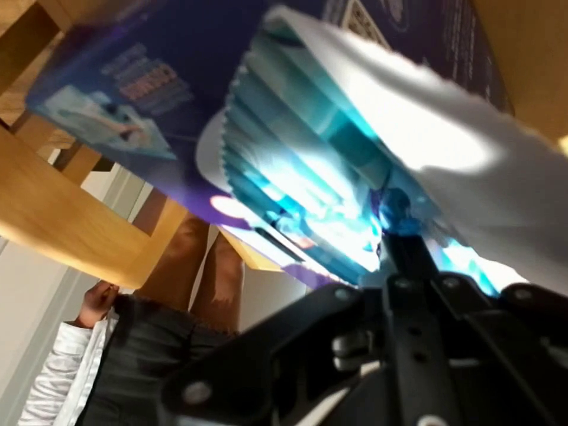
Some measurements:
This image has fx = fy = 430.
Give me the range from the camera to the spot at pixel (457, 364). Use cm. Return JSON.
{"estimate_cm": 9.3}
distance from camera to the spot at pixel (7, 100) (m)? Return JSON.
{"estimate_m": 0.362}
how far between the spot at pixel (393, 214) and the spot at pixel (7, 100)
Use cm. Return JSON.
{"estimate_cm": 34.2}
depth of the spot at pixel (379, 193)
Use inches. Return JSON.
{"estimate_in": 5.9}
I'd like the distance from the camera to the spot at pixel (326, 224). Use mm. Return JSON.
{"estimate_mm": 164}
